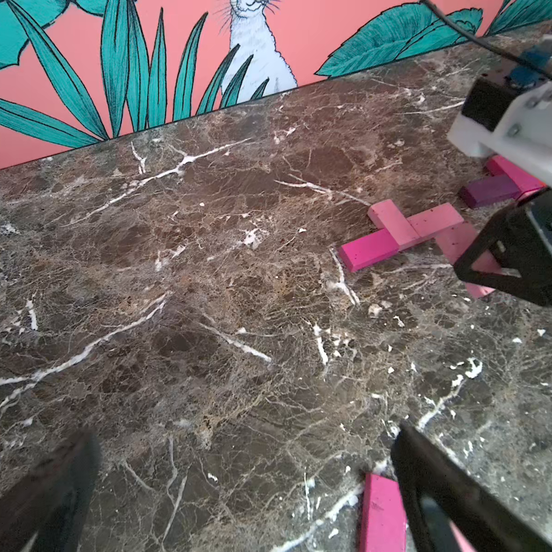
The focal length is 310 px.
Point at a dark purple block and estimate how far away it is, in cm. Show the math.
Position in the image: (489, 190)
Opposite edges: (460, 197), (515, 184)
Span in the image = √((515 - 460)² + (197 - 184)²) = 57 px
Real span ≈ 6.7 cm
Distance = focal length × real span / span in the image = 310 × 6.7 / 57 = 36.4 cm
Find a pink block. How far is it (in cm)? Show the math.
Position in the image: (376, 246)
Opposite edges: (343, 260), (394, 239)
Span in the image = √((394 - 343)² + (260 - 239)²) = 55 px
Real span ≈ 6.6 cm
Distance = focal length × real span / span in the image = 310 × 6.6 / 55 = 37.2 cm
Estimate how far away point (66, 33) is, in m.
0.401
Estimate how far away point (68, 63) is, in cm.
42.4
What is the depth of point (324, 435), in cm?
27.8
